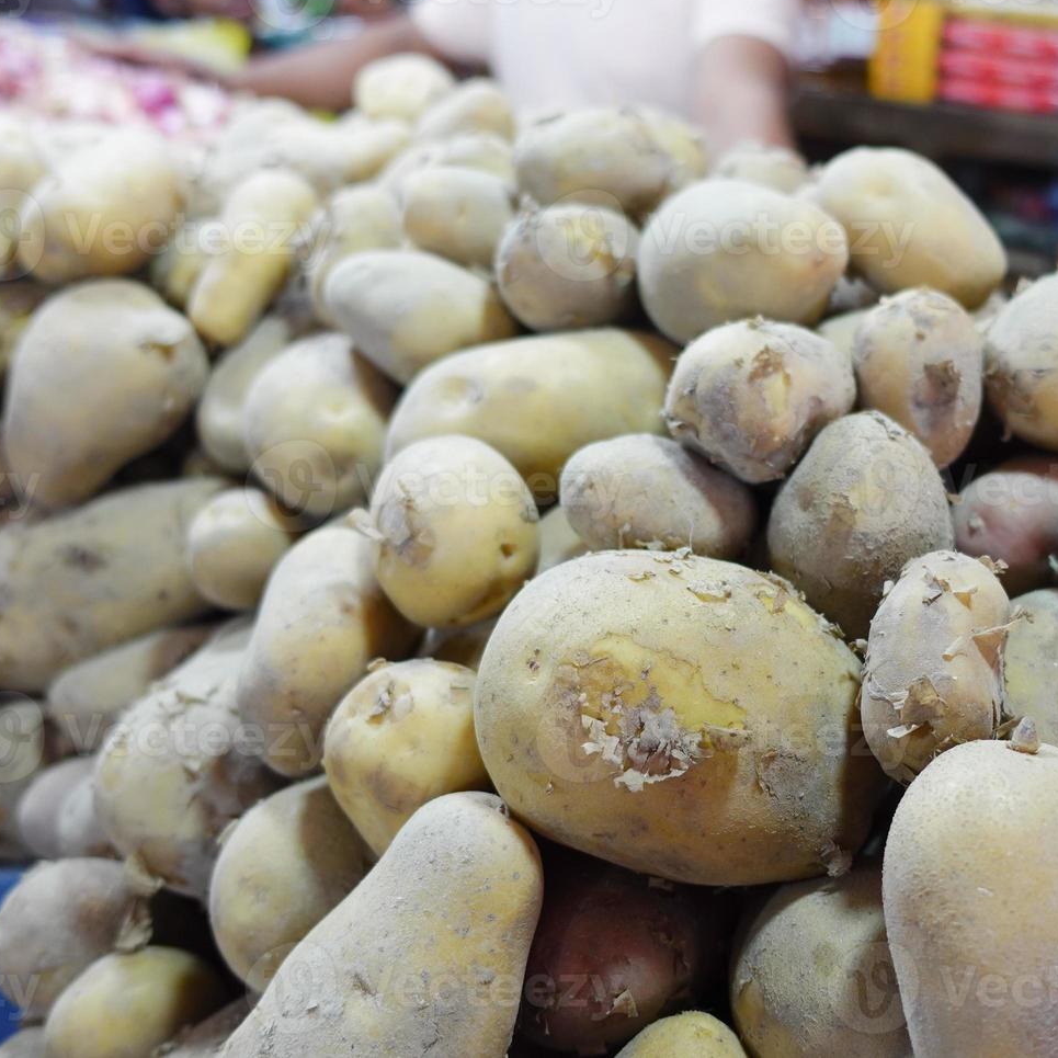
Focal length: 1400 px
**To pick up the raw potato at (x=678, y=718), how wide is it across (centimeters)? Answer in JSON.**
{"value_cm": 7.6}

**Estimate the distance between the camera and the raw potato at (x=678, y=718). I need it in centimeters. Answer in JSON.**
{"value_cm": 32.7}

